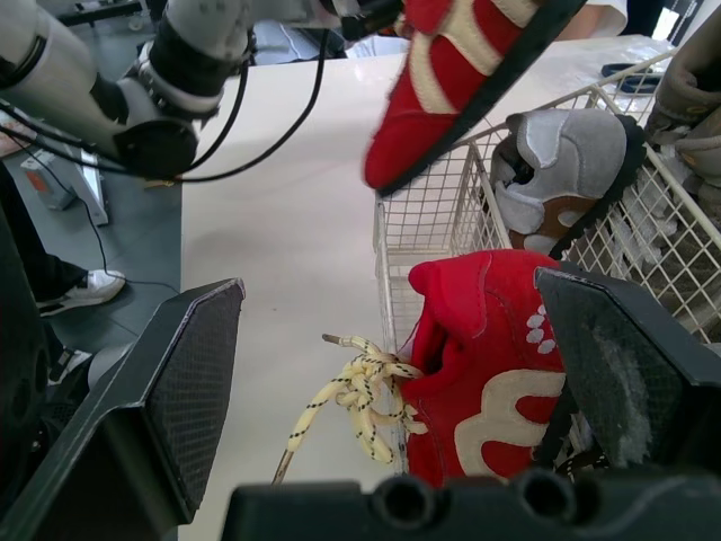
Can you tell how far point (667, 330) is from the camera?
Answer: 65 mm.
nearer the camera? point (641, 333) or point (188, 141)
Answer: Point (641, 333).
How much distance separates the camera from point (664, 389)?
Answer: 61 mm.
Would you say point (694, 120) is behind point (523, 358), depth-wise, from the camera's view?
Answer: Yes.
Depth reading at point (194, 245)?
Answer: 415 mm.
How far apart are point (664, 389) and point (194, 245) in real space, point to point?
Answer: 407 mm.
